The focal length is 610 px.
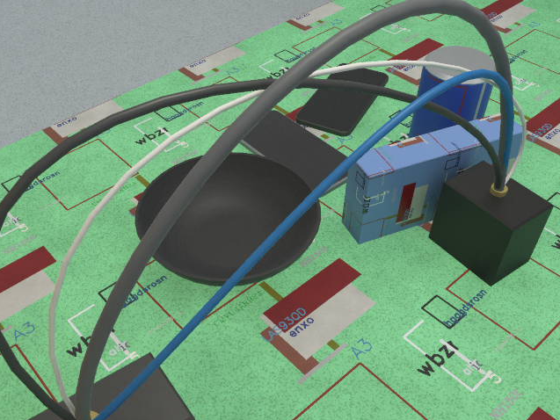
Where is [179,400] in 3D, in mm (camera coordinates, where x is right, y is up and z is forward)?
(-66, -125, 397)

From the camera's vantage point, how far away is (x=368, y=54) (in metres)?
0.878

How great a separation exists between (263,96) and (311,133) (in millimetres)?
440

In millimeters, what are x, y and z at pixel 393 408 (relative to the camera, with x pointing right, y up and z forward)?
(88, -154, 482)

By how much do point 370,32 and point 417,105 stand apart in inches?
2.89

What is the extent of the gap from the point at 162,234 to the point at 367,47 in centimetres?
67.0

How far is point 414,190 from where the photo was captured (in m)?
0.587

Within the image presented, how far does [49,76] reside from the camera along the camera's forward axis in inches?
98.69

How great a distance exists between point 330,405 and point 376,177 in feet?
0.657

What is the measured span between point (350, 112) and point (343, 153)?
7.1 centimetres

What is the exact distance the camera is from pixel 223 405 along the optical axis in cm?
47.8

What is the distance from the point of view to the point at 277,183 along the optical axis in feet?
2.068

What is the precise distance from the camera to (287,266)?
53.1 centimetres

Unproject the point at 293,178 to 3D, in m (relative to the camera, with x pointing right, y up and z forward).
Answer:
(0.013, 0.031, 0.618)

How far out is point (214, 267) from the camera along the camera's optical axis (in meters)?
0.576

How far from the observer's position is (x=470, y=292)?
568 millimetres

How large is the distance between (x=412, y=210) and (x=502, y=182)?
0.314 ft

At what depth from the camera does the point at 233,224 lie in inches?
24.34
